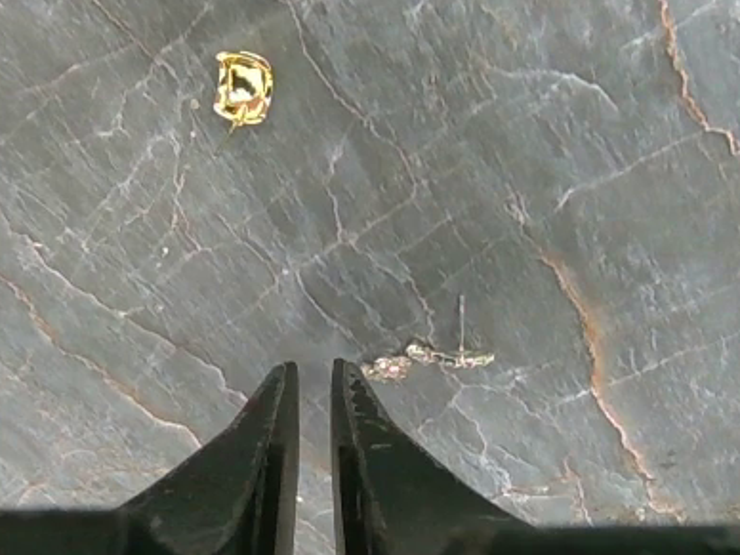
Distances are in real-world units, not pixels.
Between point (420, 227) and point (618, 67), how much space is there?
0.042 metres

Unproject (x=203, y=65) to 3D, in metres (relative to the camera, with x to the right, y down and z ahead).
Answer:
(-0.029, -0.036, 0.127)

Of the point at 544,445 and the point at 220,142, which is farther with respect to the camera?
the point at 544,445

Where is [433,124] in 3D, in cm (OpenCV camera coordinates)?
(1.1, -2.6, 12.7)

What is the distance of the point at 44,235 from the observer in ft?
0.498

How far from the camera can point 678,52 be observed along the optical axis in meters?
0.115

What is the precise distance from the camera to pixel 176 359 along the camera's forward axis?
16.5 centimetres

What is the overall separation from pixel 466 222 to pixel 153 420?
9.2cm

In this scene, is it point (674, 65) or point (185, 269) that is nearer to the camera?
point (674, 65)

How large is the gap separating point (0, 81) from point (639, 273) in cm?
12.1

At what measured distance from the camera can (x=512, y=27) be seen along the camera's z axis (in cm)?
11.6

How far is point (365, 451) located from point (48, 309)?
0.314 feet

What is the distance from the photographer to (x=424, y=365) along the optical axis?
15.5 centimetres

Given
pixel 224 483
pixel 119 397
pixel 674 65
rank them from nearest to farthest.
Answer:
pixel 224 483 → pixel 674 65 → pixel 119 397

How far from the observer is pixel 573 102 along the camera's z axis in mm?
121

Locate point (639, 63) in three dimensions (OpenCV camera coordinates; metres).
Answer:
(0.041, -0.032, 0.117)

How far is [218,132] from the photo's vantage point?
13.3 centimetres

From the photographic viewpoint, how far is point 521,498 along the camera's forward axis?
0.562 ft

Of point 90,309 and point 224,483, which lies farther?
point 90,309

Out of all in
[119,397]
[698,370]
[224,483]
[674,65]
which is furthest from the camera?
[119,397]

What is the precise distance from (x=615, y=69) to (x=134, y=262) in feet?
0.319

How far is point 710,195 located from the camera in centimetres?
12.6
